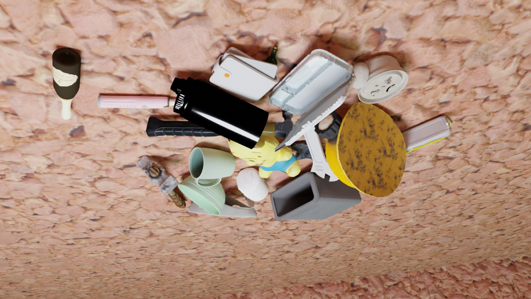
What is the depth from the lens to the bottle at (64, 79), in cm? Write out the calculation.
Edges: (66, 47), (66, 119)
Physical span across the line of sight ≈ 14.0 cm
Span in the image = 119 - 47 = 72 px
Focal length ≈ 380 px
Distance from the camera = focal length * physical span / span in the image = 380 * 14.0 / 72 = 73.9 cm
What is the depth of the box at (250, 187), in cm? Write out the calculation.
Edges: (242, 170), (261, 200)
Physical span across the line of sight ≈ 11.2 cm
Span in the image = sqrt((261 - 242)^2 + (200 - 170)^2) = 36 px
Distance from the camera = focal length * physical span / span in the image = 380 * 11.2 / 36 = 118.2 cm
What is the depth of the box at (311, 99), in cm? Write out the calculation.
Edges: (353, 71), (275, 149)
Physical span across the line of sight ≈ 21.9 cm
Span in the image = sqrt((353 - 275)^2 + (149 - 71)^2) = 110 px
Distance from the camera = focal length * physical span / span in the image = 380 * 21.9 / 110 = 75.7 cm
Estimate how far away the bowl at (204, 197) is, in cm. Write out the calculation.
Edges: (180, 191), (224, 191)
Physical span across the line of sight ≈ 12.8 cm
Span in the image = 224 - 180 = 44 px
Distance from the camera = focal length * physical span / span in the image = 380 * 12.8 / 44 = 110.5 cm
